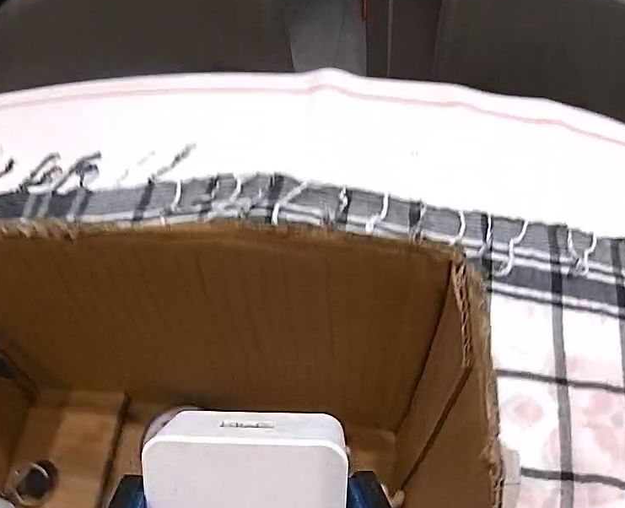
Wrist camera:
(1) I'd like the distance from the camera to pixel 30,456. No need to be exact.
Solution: Around 10 in.
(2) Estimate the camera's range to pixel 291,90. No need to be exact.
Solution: Around 20 in.
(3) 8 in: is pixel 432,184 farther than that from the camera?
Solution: Yes.
